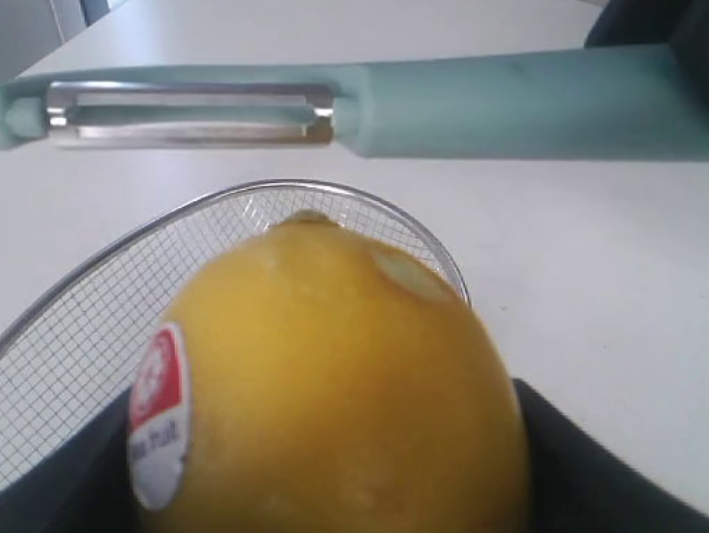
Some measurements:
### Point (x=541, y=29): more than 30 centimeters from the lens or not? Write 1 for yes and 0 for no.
1

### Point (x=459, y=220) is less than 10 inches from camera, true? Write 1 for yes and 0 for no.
0

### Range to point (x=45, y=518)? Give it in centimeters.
7.4 centimeters

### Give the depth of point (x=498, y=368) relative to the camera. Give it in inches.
3.9 inches

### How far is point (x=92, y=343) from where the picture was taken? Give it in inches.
14.7 inches

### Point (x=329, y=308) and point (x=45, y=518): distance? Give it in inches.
1.6 inches

